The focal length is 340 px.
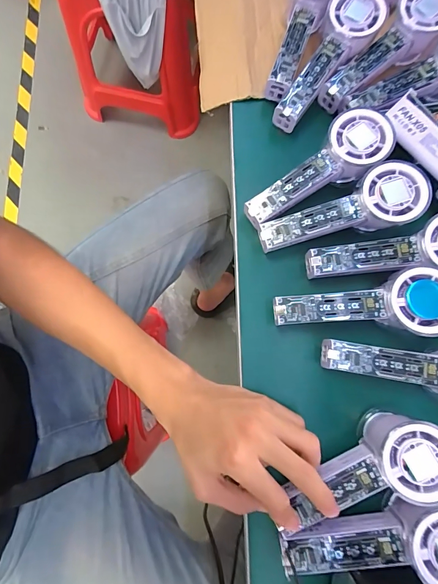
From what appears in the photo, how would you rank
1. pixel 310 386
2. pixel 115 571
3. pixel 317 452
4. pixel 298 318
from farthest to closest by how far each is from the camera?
pixel 115 571 → pixel 310 386 → pixel 298 318 → pixel 317 452

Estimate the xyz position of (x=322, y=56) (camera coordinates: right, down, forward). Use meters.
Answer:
(0.105, -0.242, 0.337)

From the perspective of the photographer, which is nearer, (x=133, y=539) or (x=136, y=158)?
(x=133, y=539)

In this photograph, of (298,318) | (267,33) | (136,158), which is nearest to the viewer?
(298,318)

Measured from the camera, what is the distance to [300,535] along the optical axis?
297 millimetres

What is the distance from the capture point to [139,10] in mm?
741

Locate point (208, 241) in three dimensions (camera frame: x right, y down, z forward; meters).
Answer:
(-0.020, -0.090, 0.588)

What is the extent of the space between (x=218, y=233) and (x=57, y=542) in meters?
0.483

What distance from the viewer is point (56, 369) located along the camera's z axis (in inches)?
17.53

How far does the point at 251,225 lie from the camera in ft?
1.171

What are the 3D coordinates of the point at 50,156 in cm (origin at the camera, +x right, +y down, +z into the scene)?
(-69.7, -56.4, 132.1)

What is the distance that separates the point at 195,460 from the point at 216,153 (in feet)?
3.837

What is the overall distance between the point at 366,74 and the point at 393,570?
437 mm

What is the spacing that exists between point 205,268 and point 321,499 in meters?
0.501

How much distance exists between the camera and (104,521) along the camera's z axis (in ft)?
1.547

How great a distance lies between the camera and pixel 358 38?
0.333m

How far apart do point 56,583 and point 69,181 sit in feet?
4.313

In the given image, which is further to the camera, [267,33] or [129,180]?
[129,180]

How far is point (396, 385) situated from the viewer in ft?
1.118

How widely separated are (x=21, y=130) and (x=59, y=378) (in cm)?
117.7

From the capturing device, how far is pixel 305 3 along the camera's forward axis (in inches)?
13.37

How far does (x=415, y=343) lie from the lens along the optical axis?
0.336m

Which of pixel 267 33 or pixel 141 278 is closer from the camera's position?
pixel 267 33
